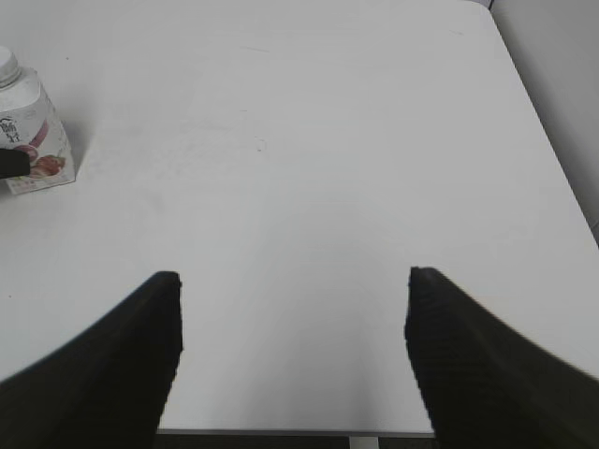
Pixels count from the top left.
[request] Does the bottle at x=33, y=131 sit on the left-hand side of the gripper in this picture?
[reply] yep
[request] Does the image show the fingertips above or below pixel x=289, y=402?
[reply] above
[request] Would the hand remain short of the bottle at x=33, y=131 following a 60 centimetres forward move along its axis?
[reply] nope
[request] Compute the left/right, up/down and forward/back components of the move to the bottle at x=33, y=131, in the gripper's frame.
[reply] 22.9 centimetres left / 3.5 centimetres down / 31.0 centimetres forward
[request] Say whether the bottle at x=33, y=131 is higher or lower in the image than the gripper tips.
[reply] higher
